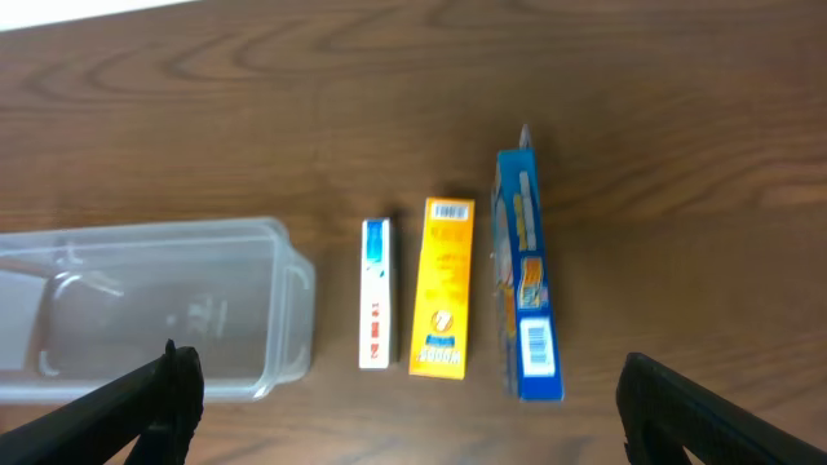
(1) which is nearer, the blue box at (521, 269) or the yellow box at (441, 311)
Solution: blue box
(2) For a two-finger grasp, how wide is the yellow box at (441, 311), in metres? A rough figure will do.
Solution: 0.04
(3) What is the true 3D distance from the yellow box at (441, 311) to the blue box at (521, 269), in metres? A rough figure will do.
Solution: 0.08
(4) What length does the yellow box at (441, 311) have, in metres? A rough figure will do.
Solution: 0.14
